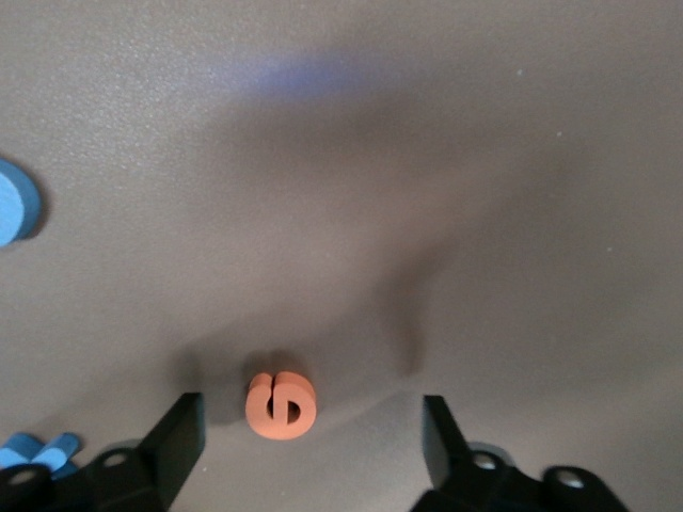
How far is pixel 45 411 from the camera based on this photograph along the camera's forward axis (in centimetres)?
15.0

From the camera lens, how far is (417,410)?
0.161 metres

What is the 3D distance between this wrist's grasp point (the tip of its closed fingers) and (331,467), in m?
0.027

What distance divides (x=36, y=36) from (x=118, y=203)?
48 mm

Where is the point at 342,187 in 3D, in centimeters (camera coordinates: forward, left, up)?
(13.1, 0.1, 2.2)

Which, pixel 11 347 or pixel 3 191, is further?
pixel 11 347

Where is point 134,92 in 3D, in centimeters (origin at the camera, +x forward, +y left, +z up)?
(11.8, 6.0, 4.8)

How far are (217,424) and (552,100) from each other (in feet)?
0.531

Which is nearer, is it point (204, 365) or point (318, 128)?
point (318, 128)

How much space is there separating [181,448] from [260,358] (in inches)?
1.47

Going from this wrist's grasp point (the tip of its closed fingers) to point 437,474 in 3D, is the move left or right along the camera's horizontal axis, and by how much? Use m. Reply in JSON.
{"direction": "right", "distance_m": 0.039}

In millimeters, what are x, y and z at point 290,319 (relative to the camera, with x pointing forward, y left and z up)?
(144, 19, -22)

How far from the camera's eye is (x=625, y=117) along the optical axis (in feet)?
0.425

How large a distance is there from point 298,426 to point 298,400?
0.011m

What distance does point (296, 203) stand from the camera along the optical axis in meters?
0.132

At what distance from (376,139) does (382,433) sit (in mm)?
113

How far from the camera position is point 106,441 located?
15.6 centimetres

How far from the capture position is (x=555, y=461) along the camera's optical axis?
0.175 m

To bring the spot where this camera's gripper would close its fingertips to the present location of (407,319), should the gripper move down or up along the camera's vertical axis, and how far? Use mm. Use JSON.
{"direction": "up", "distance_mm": 38}

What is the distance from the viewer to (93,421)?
153mm

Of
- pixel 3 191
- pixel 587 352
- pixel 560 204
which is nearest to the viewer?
pixel 3 191

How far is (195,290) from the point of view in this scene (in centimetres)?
13.9

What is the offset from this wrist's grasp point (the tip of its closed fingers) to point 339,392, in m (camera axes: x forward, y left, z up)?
(-0.008, -0.009, 0.009)

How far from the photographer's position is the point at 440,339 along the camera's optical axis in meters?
0.151

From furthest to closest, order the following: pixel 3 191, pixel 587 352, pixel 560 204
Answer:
1. pixel 587 352
2. pixel 560 204
3. pixel 3 191

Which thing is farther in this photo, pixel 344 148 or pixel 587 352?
pixel 587 352

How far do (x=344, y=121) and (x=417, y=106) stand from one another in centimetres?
2.3
